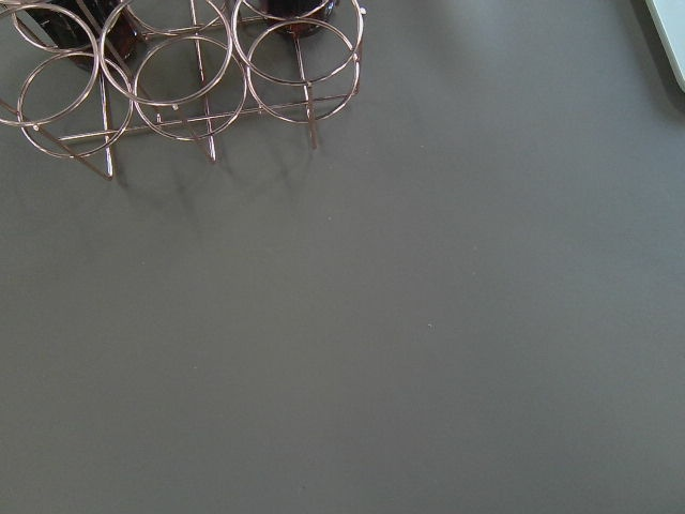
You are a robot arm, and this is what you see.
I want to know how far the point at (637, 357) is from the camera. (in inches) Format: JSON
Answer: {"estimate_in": 16.6}
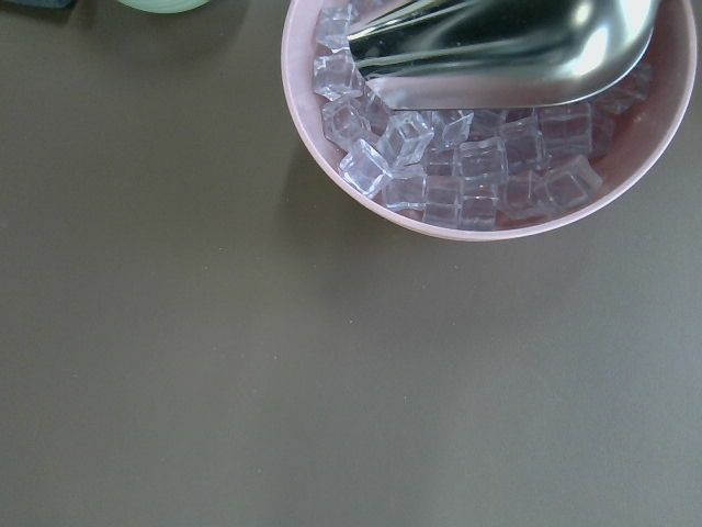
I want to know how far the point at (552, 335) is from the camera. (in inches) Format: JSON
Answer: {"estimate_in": 12.5}
